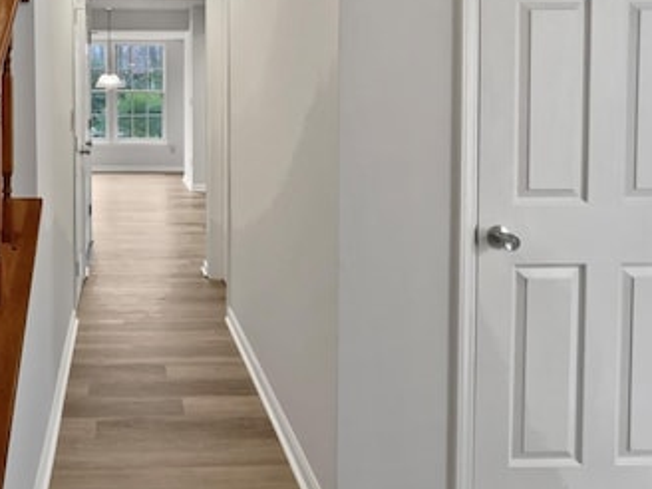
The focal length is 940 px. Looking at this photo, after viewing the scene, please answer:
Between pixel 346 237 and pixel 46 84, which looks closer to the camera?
pixel 346 237

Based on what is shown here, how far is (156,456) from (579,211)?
1.80 metres

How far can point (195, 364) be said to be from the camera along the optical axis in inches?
191

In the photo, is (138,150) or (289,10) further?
(138,150)

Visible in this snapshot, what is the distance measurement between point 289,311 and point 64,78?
190 centimetres

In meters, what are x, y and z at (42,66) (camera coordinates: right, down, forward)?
(-1.04, -0.66, 3.39)

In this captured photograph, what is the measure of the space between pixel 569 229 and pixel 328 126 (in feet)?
2.54

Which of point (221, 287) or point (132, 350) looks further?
point (221, 287)

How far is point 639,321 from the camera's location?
289cm

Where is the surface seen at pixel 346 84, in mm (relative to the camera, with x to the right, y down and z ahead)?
(58, -458, 2695)

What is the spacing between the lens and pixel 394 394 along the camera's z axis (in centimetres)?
281

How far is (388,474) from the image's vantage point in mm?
2820

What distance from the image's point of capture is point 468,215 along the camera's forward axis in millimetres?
2755

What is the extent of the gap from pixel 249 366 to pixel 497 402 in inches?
83.8

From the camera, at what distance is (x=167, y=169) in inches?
657

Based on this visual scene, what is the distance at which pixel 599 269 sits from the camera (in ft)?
9.36

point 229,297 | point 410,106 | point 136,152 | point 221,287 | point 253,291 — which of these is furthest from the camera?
point 136,152

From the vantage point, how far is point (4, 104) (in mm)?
2704

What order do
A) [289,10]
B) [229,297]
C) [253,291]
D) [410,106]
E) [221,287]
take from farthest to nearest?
[221,287] → [229,297] → [253,291] → [289,10] → [410,106]

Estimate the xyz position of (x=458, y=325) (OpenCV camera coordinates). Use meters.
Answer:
(0.38, 0.23, 2.78)

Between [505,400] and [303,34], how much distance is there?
1.40m

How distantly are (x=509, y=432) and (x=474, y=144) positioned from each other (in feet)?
2.82

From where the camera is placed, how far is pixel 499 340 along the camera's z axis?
282cm
